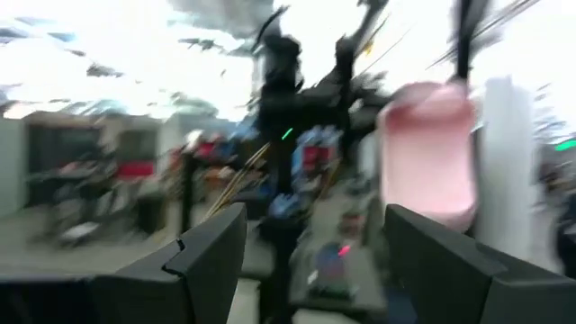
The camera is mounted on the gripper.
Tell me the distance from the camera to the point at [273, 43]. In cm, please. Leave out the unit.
41.7

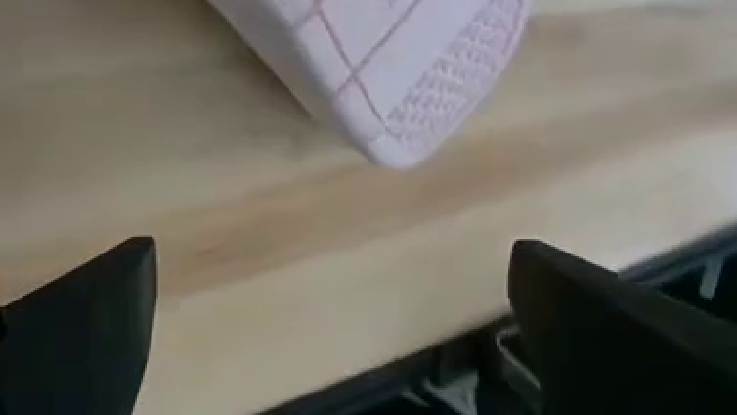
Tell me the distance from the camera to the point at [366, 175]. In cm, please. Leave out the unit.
22.0

